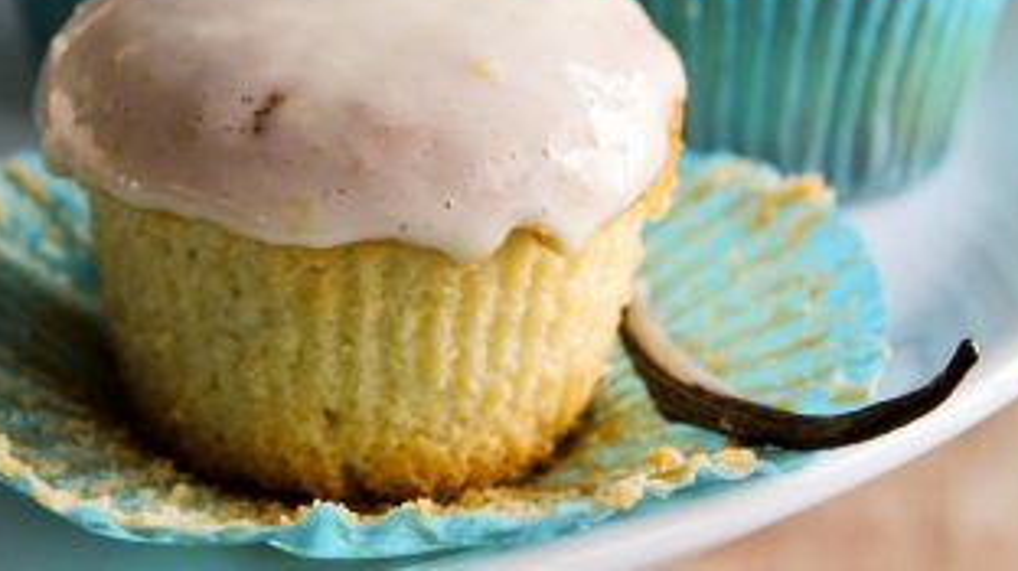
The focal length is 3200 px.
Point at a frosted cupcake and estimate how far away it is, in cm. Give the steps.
Location: (360, 200)
Edge pixels: (53, 168), (654, 213)
Apparent size = √((654 - 53)² + (213 - 168)²) = 603 px
Actual size ≈ 6.4 cm
Depth = focal length · actual size / apparent size = 3200 · 6.4 / 603 = 34.0 cm
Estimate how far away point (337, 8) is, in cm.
34.5
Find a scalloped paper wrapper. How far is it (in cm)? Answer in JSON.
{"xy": [99, 478], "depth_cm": 34.2}
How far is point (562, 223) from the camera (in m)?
0.333
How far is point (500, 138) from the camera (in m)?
0.331
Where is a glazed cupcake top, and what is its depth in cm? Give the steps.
Location: (363, 86)
Edge pixels: (44, 79), (677, 99)
Apparent size = √((677 - 44)² + (99 - 79)²) = 633 px
Actual size ≈ 6.7 cm
Depth = focal length · actual size / apparent size = 3200 · 6.7 / 633 = 33.9 cm
